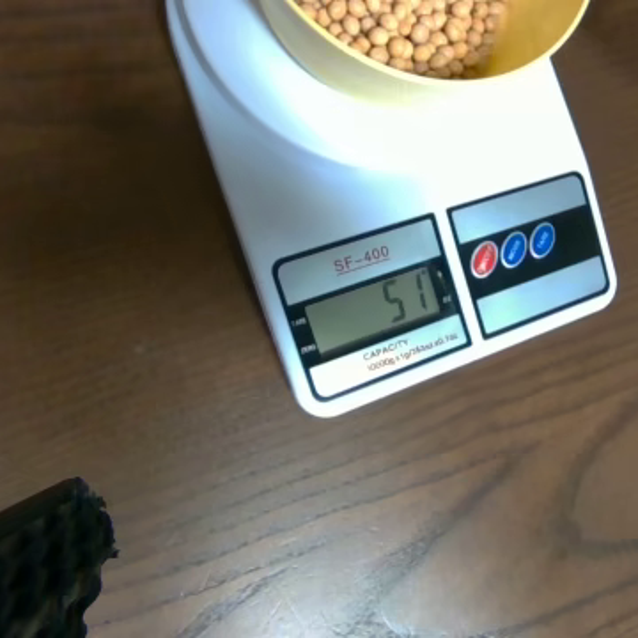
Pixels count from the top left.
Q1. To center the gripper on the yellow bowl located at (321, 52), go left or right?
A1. left

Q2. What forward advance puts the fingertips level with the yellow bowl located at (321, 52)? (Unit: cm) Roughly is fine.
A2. 12 cm

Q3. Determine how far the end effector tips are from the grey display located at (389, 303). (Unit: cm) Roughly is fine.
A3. 13 cm

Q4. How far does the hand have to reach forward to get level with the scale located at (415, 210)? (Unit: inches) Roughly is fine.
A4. 6 in

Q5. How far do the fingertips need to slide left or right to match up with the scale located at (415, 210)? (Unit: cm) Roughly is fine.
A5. 1 cm to the right

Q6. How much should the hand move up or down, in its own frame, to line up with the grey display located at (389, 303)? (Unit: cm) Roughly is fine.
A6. 2 cm down

